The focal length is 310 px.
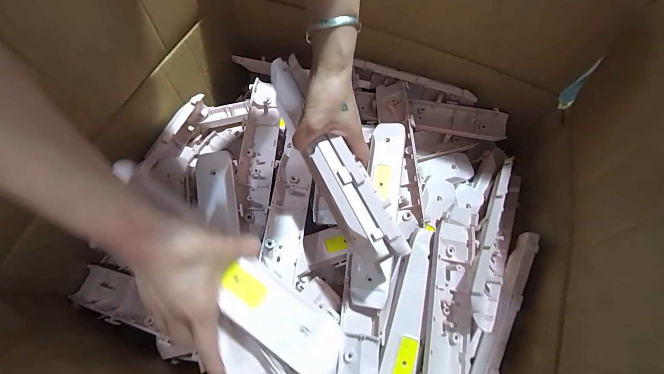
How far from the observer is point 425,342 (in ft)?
1.235

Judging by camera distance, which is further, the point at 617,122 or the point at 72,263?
the point at 72,263

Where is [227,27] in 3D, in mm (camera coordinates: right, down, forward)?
(-193, -294, 576)

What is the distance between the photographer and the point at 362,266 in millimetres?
421

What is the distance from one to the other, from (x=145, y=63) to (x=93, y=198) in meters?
0.305

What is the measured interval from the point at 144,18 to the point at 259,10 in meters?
0.212

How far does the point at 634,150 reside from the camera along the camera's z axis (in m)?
0.312

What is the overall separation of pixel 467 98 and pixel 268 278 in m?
0.434

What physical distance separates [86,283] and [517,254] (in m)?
0.597

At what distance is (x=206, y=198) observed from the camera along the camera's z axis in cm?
42.7

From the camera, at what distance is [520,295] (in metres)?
0.386

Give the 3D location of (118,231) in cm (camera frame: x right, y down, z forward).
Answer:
(-14.7, 3.0, 21.5)

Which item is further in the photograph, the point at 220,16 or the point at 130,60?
the point at 220,16

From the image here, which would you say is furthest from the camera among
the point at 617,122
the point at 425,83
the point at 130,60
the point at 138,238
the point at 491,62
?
the point at 425,83

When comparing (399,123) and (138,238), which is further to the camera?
(399,123)

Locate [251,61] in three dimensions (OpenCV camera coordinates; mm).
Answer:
(-153, -239, 596)

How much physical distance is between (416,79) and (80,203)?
47.5cm

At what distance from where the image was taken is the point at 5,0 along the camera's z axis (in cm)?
27.1

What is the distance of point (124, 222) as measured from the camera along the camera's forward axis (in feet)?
0.697

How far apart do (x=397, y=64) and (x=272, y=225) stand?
1.247 ft

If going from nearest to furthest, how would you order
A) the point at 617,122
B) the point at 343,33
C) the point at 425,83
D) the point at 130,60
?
the point at 343,33 < the point at 617,122 < the point at 130,60 < the point at 425,83

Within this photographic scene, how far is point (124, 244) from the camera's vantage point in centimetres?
22.1

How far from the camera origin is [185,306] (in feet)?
0.812
